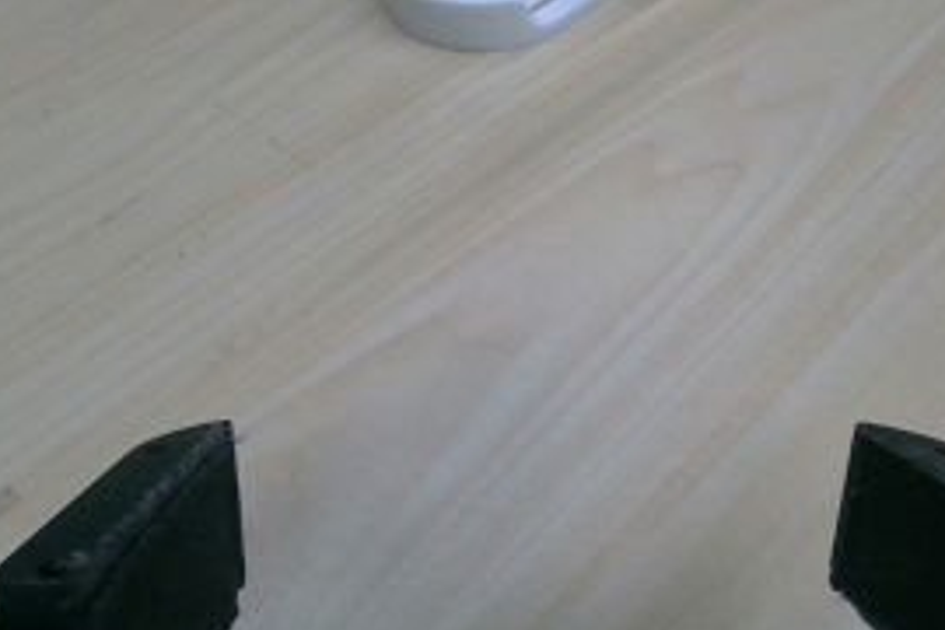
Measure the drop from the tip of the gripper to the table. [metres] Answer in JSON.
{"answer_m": 0.040}
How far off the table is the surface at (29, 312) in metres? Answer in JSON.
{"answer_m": 0.000}
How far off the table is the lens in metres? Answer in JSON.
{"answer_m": 0.143}
